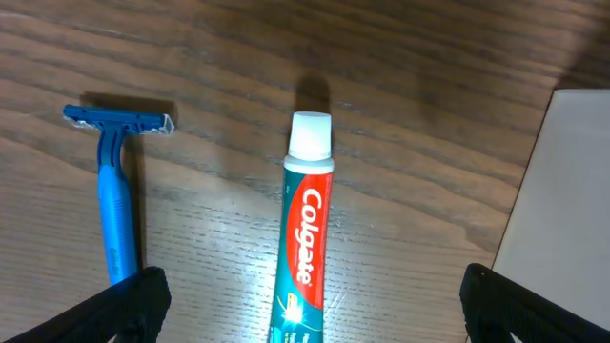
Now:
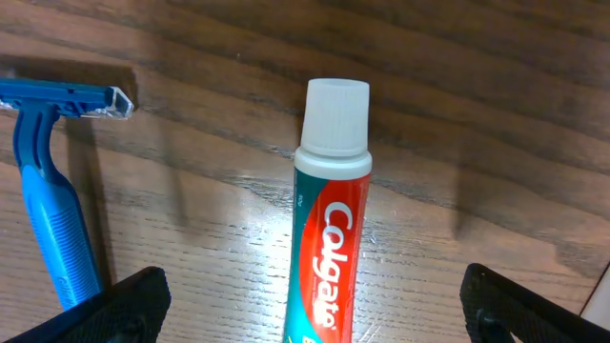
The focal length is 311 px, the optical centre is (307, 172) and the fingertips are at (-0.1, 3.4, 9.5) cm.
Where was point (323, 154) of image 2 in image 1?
[302, 158]
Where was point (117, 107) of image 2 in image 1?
[166, 127]
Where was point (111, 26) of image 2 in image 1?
[165, 75]
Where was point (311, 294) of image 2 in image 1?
[294, 257]
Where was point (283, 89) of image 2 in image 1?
[277, 117]
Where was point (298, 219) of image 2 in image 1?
[286, 202]
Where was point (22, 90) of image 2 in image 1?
[105, 116]
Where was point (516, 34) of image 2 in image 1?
[423, 87]
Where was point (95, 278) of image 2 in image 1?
[134, 253]
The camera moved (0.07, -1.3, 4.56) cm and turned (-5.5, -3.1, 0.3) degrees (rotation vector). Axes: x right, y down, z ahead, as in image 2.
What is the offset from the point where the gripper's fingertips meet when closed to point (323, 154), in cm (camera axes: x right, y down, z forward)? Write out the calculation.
Same point in image 1: (302, 158)
Lens distortion: small
Without the rotation = (302, 158) rotated by (5.5, 3.1, -0.3) degrees = (319, 128)
Shift in y = 128 - 154 = -26 px
Pixels from centre = 128 - 172 = -44 px
Depth = (focal length · move down - pixels from centre · move ahead) / shift = (311 · (-1.3) - (-44) · 4.56) / (-26) = (-404.3 - (-200.64)) / (-26) = -203.66 / (-26) = 7.8 cm
Right of the camera = (x - centre x) · depth / focal length = (323 - 307) · 7.8 / 311 = 0.4 cm
Down from the camera = (y - centre y) · depth / focal length = (154 - 172) · 7.8 / 311 = -0.5 cm
Offset = (right, down, depth) - fingertips = (0.4, -0.5, 7.8) - (-0.1, 3.4, 9.5) = (0.5, -3.9, -1.7) cm
Between the fingers? no
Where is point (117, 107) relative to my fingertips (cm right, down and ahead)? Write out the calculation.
Same point in image 1: (166, 127)
Lens distortion: small
Without the rotation = (166, 127) rotated by (5.5, 3.1, -0.3) degrees = (183, 98)
Shift in x = 183 - 117 = 66 px
Pixels from centre = 183 - 307 = -124 px
Depth = (focal length · move right - pixels from centre · move ahead) / shift = (311 · 0.07 - (-124) · 4.56) / 66 = (21.77 - (-565.44)) / 66 = 587.21 / 66 = 8.9 cm
Right of the camera = (x - centre x) · depth / focal length = (117 - 307) · 8.9 / 311 = -5.4 cm
Down from the camera = (y - centre y) · depth / focal length = (107 - 172) · 8.9 / 311 = -1.9 cm
Offset = (right, down, depth) - fingertips = (-5.4, -1.9, 8.9) - (-0.1, 3.4, 9.5) = (-5.3, -5.3, -0.6) cm
Between the fingers? no
